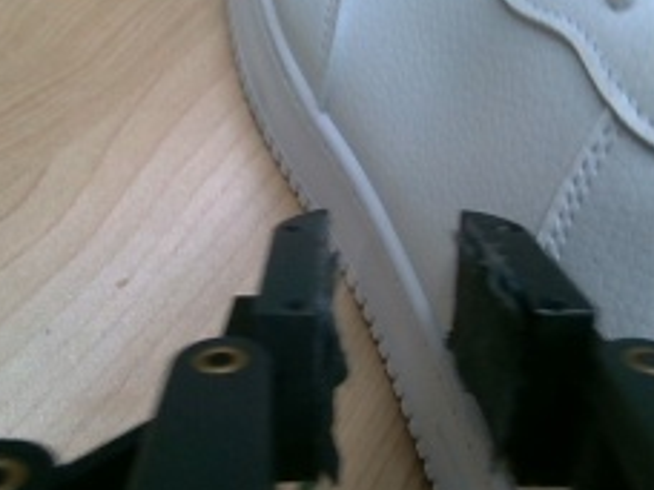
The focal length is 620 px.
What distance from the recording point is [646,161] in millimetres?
90

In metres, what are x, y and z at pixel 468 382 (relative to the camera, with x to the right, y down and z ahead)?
(0.021, 0.021, 0.093)

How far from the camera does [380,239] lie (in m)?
0.126

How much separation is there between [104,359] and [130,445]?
0.078 metres

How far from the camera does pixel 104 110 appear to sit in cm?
16.7

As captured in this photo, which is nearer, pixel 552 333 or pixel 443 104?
pixel 552 333

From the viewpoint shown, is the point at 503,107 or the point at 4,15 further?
the point at 4,15

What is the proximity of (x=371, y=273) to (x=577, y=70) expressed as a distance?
0.194 ft

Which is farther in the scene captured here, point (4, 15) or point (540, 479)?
point (4, 15)

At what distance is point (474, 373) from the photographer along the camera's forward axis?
3.59 inches

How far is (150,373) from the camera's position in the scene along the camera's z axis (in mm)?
144

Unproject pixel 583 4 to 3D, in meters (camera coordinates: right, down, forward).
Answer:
(0.043, -0.040, 0.103)

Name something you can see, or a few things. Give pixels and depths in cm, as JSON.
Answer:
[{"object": "white sneaker", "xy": [526, 98], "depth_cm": 10.9}]

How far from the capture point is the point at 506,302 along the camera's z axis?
0.258ft

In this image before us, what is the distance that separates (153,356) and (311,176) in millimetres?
57

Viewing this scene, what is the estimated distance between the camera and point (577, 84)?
10.0 cm

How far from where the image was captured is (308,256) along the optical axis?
0.302 ft

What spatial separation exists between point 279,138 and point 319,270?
0.275ft
